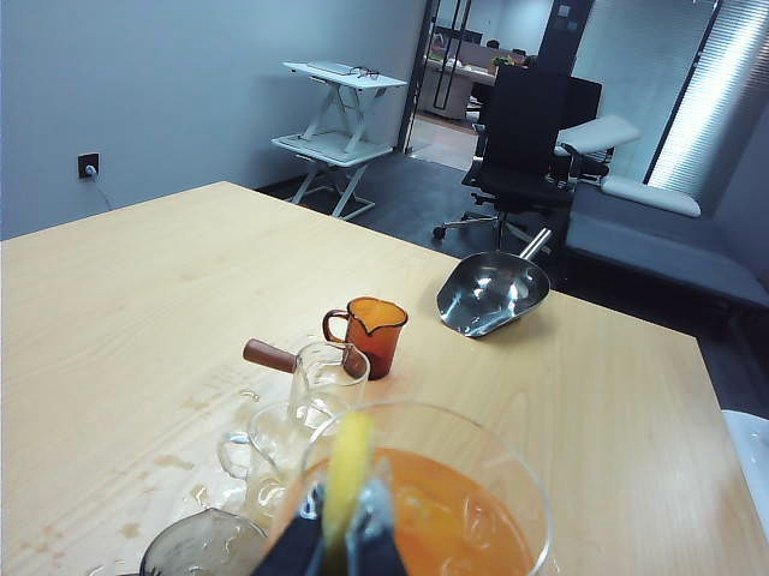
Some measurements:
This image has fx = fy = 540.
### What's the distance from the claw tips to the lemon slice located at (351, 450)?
1.1 centimeters

